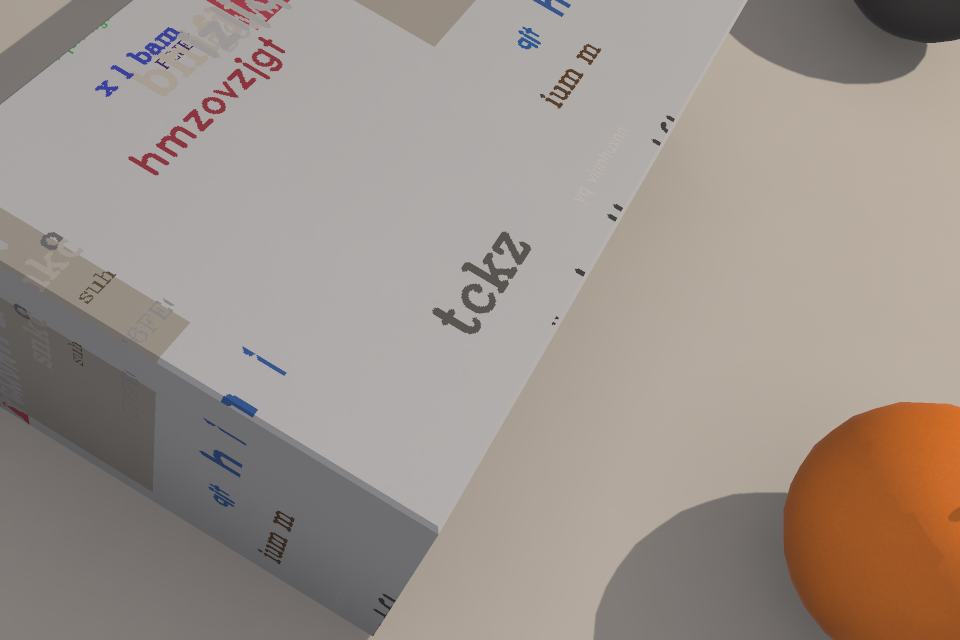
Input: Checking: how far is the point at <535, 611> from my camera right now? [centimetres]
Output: 23.0
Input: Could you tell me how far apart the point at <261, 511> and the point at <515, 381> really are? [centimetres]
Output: 5.4
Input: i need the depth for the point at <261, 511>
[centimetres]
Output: 19.7
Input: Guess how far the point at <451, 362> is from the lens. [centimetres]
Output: 18.7
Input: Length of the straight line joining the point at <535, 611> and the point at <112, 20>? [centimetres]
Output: 15.2
